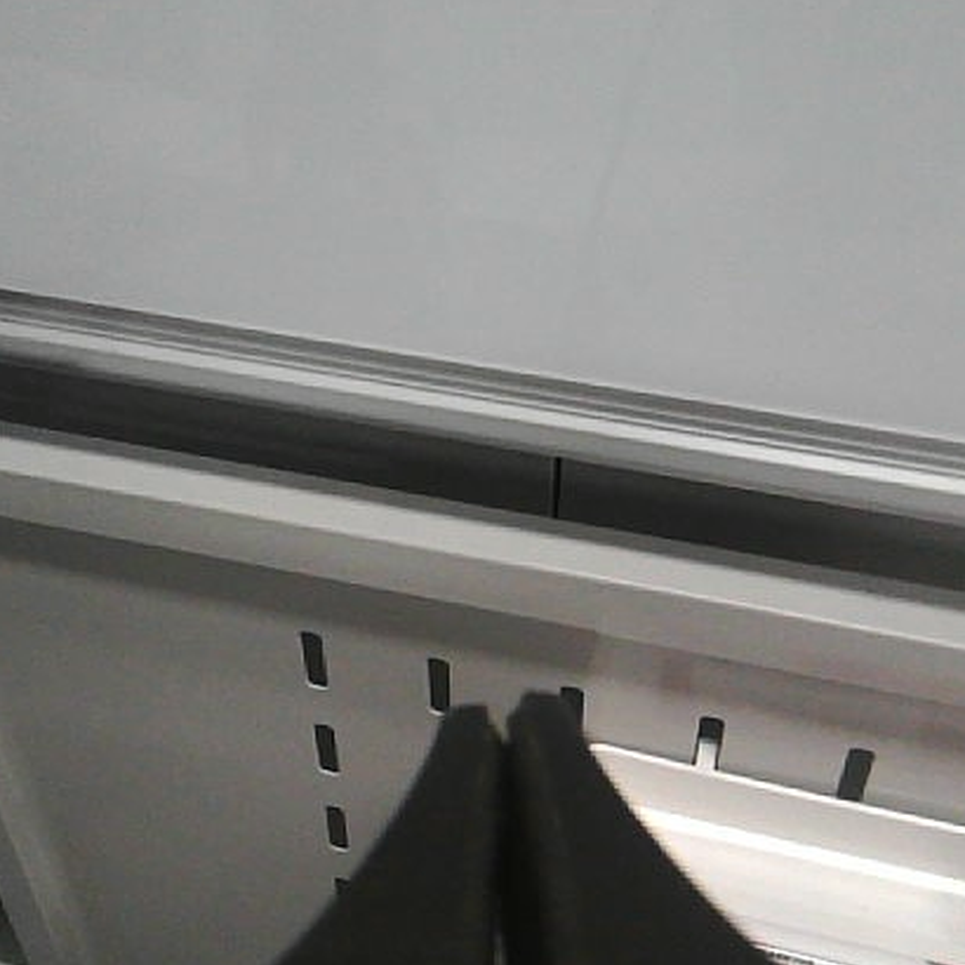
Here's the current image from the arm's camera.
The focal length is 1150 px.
Should the camera swing right or left to bring the white tray at column 879, row 879 toward the centre of the view?

right

To shove the white tray at column 879, row 879 toward the middle of the image, which side of it do you press on, right or left?

right

